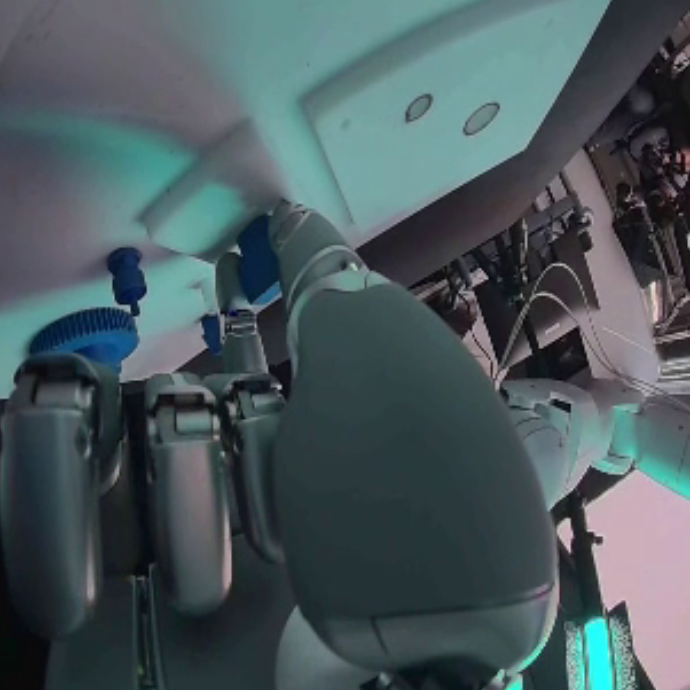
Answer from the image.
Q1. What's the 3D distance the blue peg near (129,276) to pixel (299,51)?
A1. Just about 3.5 inches.

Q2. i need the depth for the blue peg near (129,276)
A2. Roughly 3.9 inches.

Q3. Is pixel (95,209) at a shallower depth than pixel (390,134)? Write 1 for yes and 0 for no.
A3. 1

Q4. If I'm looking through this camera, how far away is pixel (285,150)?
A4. About 4.1 inches from the camera.

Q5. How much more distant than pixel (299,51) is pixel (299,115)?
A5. It's 0.9 inches deeper.

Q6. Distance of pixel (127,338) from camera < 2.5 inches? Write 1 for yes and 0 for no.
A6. 0

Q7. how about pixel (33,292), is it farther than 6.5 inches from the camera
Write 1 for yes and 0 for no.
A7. 0

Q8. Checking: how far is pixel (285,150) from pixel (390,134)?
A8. That's roughly 1.7 inches.

